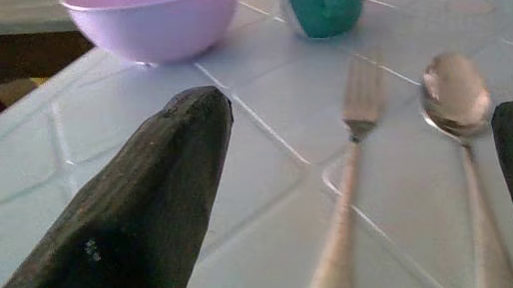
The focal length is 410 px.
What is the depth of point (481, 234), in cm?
17.0
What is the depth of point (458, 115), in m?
0.230
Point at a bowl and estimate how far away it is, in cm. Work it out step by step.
Pixel: (161, 14)
Edge pixels: (78, 27), (237, 3)
Size in the image = √((237 − 78)² + (27 − 3)²) = 161 px
Real size ≈ 12.5 cm
Depth = focal length × real size ÷ size in the image = 410 × 12.5 ÷ 161 = 31.8 cm
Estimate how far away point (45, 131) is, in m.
0.268
